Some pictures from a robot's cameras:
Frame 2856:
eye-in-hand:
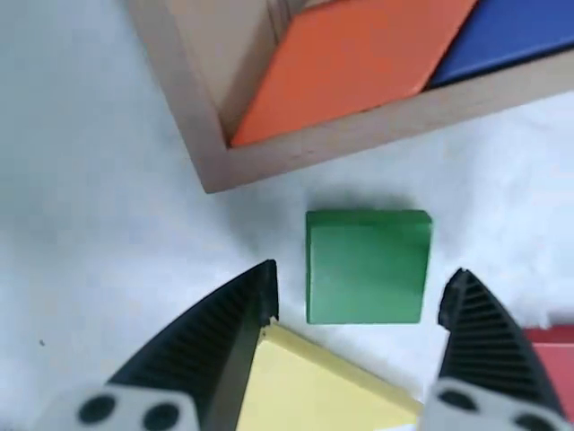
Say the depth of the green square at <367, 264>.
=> 11.1 cm
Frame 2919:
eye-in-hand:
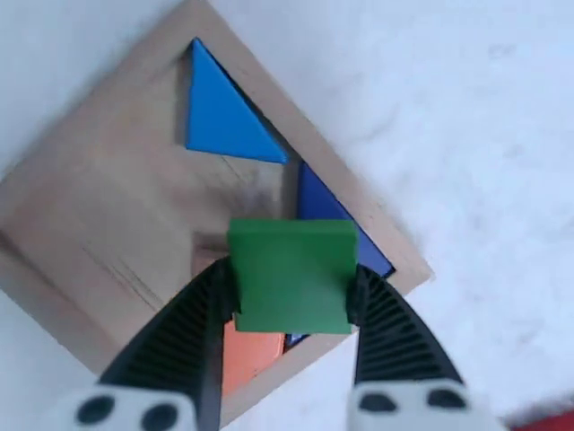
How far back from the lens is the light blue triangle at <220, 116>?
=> 12.6 cm
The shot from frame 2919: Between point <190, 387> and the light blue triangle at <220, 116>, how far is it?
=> 7.9 cm
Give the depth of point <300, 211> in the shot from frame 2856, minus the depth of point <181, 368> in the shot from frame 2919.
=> 3.3 cm
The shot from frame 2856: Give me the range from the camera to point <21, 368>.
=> 13.5 cm
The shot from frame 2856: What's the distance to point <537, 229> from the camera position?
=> 12.2 cm
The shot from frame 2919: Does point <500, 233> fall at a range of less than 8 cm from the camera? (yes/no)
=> no
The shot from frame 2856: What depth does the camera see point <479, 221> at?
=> 12.0 cm
